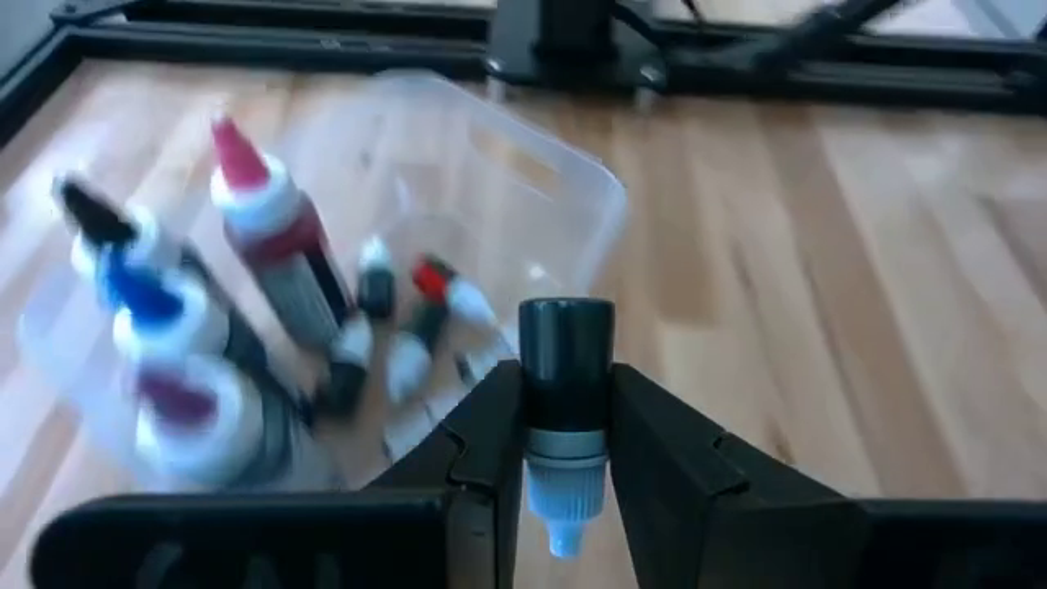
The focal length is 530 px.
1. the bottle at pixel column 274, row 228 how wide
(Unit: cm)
Around 3.2 cm, I'd say.
